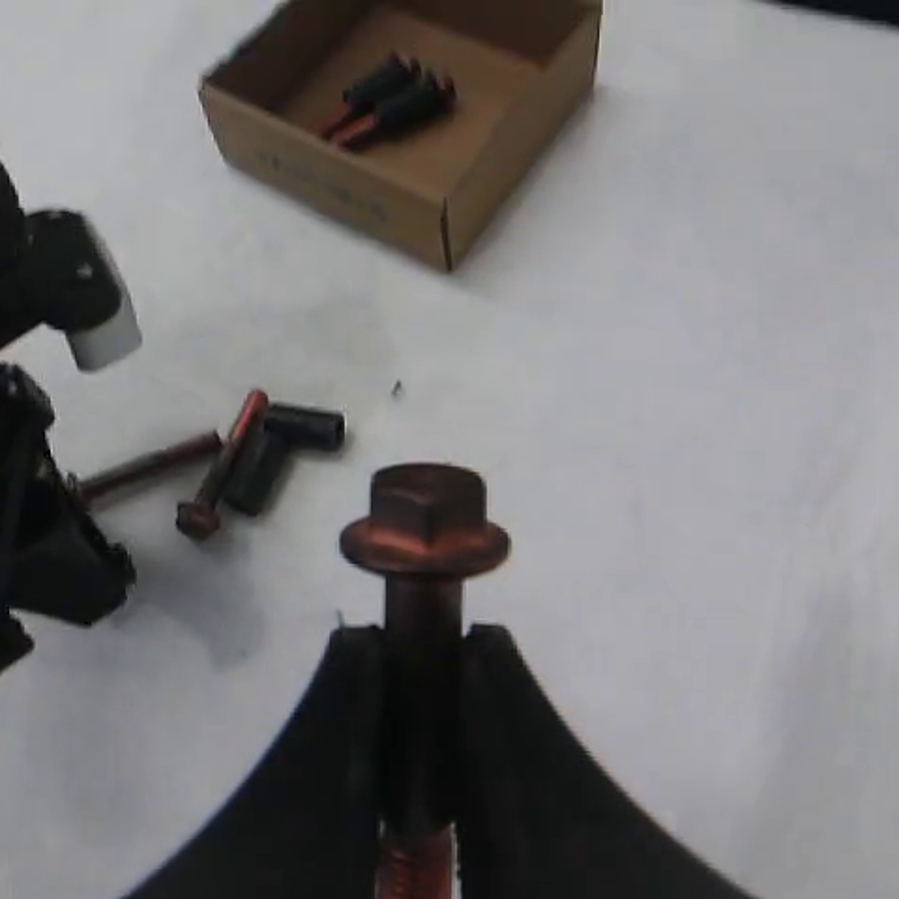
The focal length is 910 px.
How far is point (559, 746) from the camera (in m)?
0.086
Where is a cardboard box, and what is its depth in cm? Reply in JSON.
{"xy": [426, 191], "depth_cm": 42.2}
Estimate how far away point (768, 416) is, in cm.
41.2
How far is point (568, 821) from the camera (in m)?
0.074
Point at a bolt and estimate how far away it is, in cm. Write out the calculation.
Location: (201, 523)
Endpoints: (187, 534), (269, 404)
Apparent size = √((269 - 187)² + (534 - 404)²) = 154 px
Real size ≈ 6.9 cm
Distance = focal length · real size / apparent size = 910 · 6.9 / 154 = 40.8 cm
